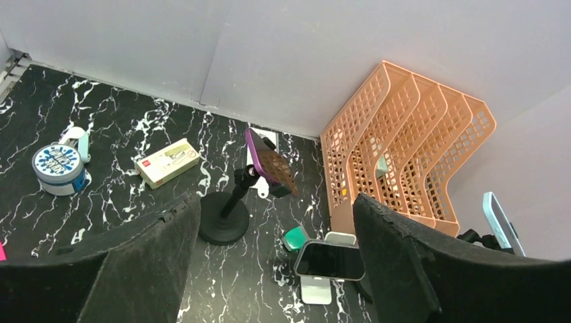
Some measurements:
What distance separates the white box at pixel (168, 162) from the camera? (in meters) The depth is 0.570 m.
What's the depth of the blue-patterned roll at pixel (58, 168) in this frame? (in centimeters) Estimated at 45.4 cm.
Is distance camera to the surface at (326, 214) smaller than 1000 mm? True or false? True
